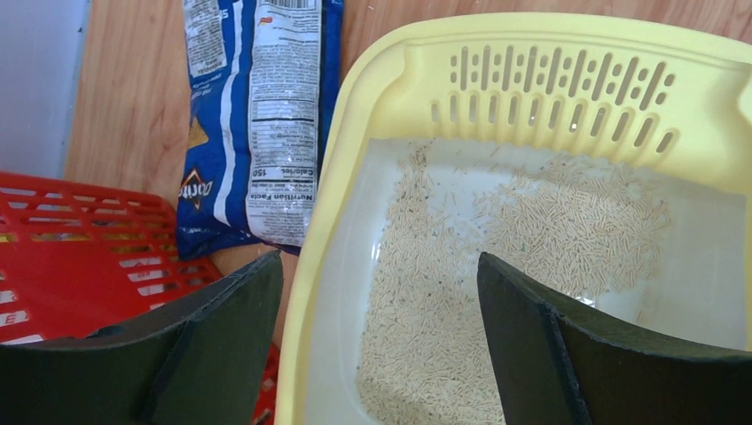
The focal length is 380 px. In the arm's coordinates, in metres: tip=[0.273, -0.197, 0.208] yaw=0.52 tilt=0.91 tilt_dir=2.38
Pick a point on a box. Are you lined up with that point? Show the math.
Box: pixel (497, 239)
Going straight down, the gripper lands at: (457, 230)
Error right in the picture ≈ 0.032 m
Error up in the picture ≈ -0.006 m
Picture right, in the arm's axes = (cos(yaw), sin(yaw)) = (cos(0.52), sin(0.52)) = (0.868, 0.497)
Picture up, in the arm's axes = (-sin(yaw), cos(yaw)) = (-0.497, 0.868)
Move = error right × picture right + error up × picture up = 0.032 × (0.868, 0.497) + (-0.006) × (-0.497, 0.868) = (0.031, 0.011) m
Target = tip + move = (0.273, -0.197) + (0.031, 0.011) = (0.304, -0.186) m
Length of the move = √(0.031² + 0.011²) = 0.033 m
Lined up (within 0.02 m)? 0.033 ≥ 0.02, so no
